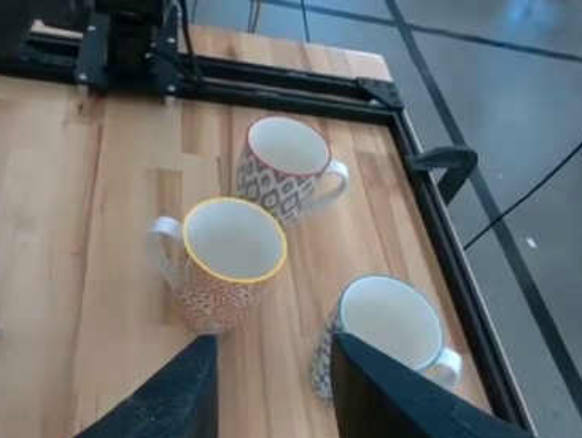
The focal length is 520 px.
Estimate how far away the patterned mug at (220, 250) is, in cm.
42.4
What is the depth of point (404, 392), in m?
0.078
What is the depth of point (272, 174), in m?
0.482
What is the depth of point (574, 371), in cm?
169.8
